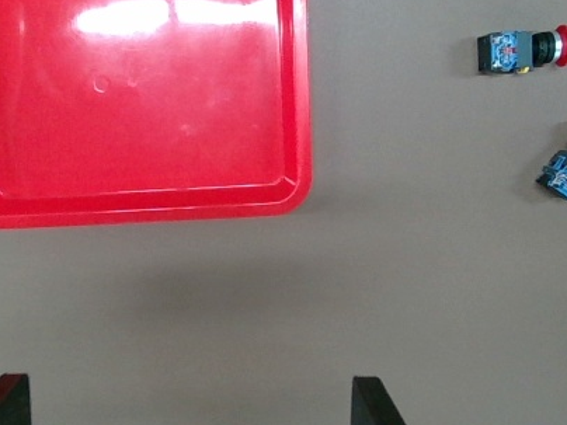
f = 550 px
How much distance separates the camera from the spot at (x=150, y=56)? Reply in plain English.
About 19.6 in.
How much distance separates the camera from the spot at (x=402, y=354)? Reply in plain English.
About 23.7 in.
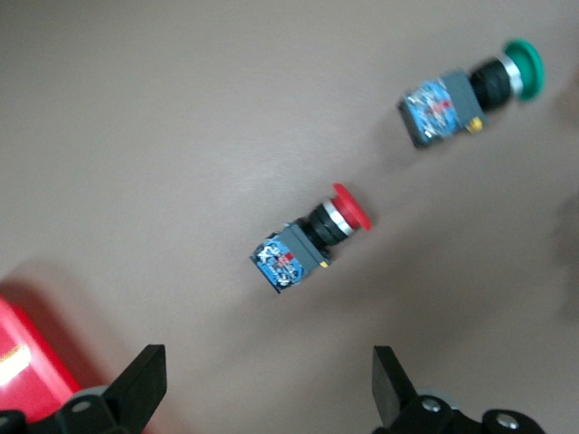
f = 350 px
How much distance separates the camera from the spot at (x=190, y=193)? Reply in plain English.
About 10.3 in.
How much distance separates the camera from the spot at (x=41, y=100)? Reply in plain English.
About 10.4 in.
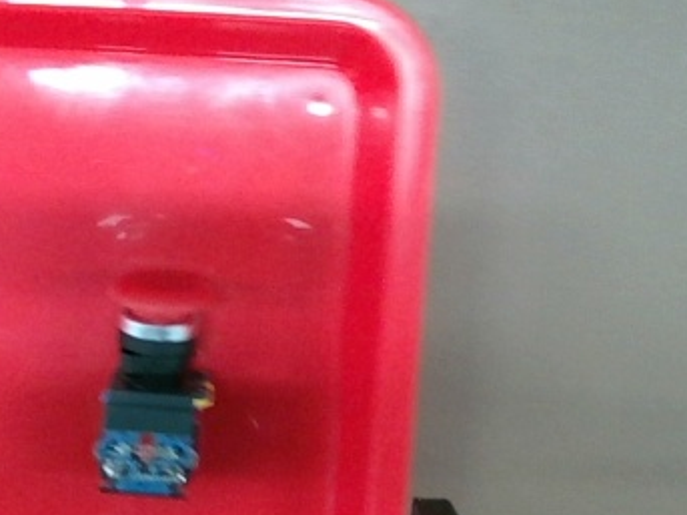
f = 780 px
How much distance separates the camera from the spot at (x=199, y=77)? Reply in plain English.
About 11.1 in.
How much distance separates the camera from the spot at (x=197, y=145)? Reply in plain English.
About 11.3 in.
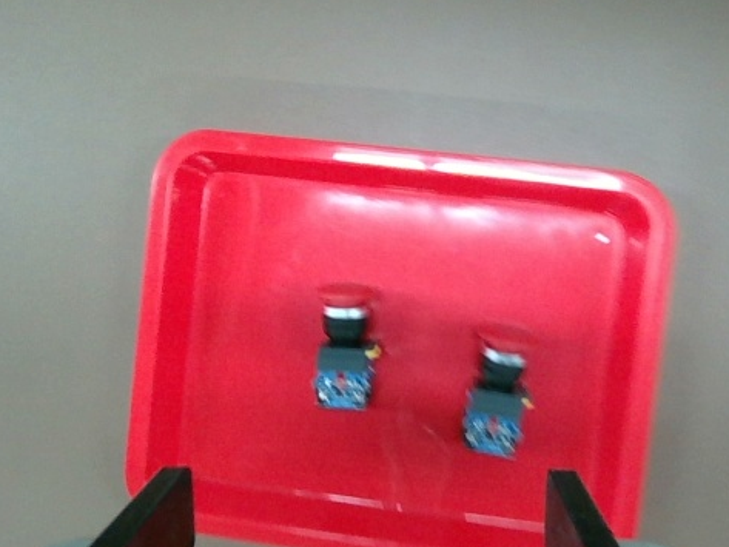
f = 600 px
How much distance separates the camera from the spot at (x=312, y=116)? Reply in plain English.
About 15.8 in.
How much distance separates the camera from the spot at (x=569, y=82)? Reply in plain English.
About 14.8 in.
